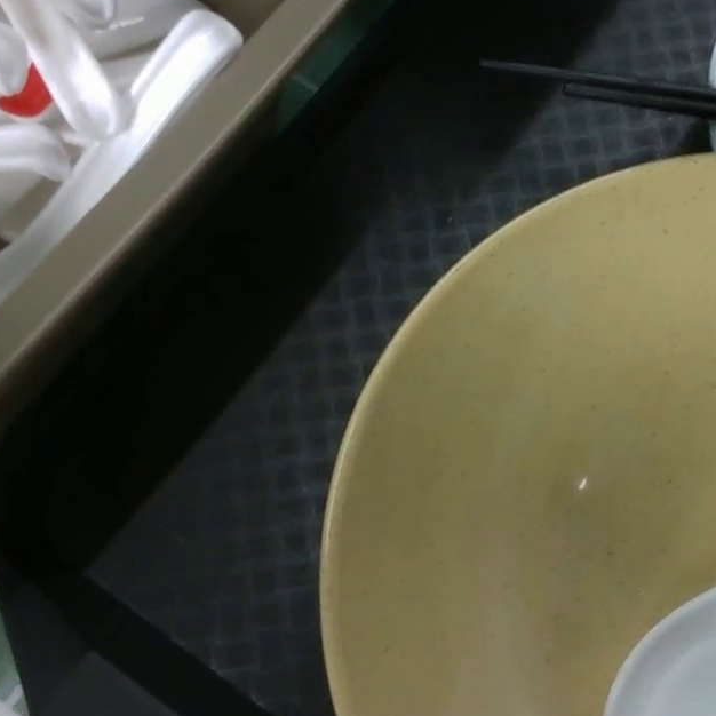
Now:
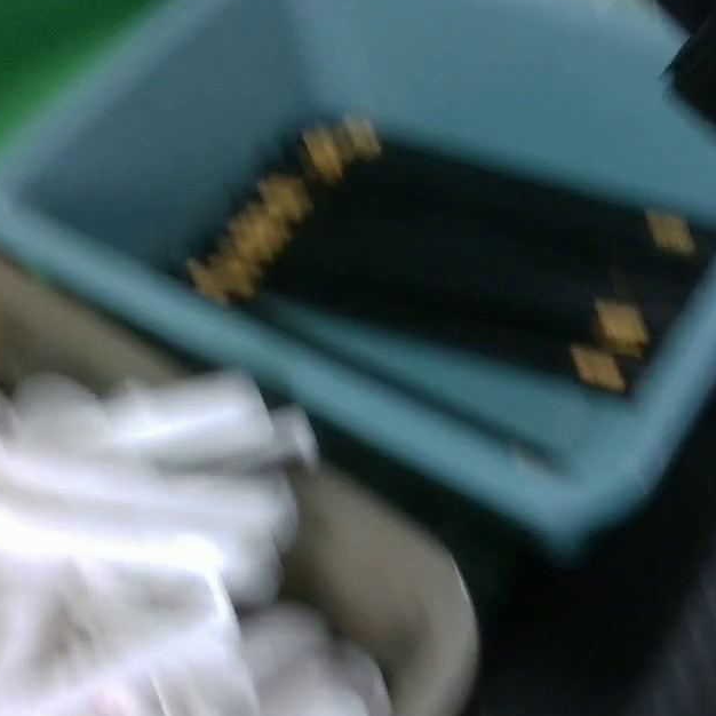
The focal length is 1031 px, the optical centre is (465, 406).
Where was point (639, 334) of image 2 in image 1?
out of view
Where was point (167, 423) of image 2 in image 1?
out of view
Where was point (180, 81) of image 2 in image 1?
out of view
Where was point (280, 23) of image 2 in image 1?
out of view
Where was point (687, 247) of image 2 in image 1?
out of view
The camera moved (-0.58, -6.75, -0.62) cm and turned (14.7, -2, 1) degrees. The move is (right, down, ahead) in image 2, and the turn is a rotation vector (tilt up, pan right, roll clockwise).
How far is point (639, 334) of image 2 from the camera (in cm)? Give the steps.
In image 1: out of view, so can't triangulate
Depth ~ 45.7 cm
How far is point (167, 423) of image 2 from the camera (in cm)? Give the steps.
In image 1: out of view, so can't triangulate
Depth ~ 32.8 cm
